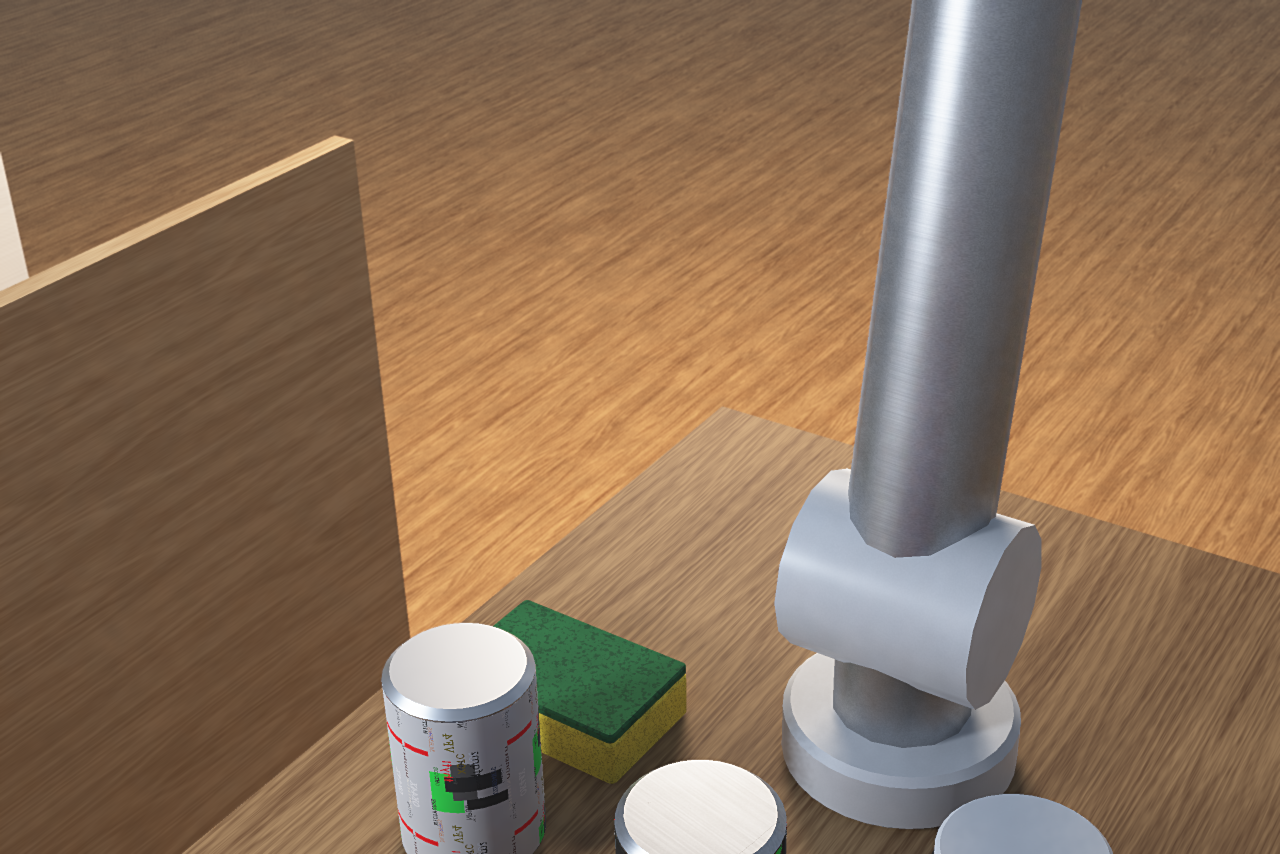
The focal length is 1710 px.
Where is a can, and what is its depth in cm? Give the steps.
Pixel: (465, 742)
Edge pixels: (390, 745), (539, 735)
Apparent span = √((539 − 390)² + (745 − 735)²) = 149 px
Actual span ≈ 7.1 cm
Depth = focal length × actual span / apparent span = 1710 × 7.1 / 149 = 81.5 cm
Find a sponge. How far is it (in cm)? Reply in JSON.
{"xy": [597, 691], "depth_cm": 92.3}
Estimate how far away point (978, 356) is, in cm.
78.8
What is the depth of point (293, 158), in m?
1.33
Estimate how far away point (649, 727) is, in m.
0.92
